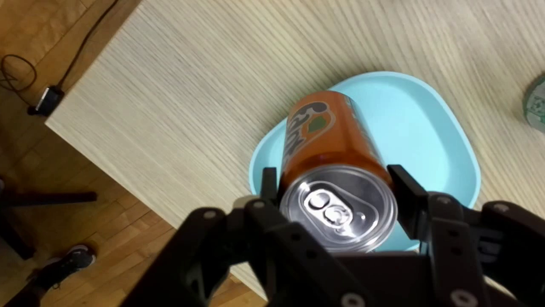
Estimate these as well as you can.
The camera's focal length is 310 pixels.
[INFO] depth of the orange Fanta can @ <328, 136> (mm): 159
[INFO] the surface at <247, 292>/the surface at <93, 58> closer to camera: surface at <93, 58>
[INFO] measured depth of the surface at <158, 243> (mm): 1325
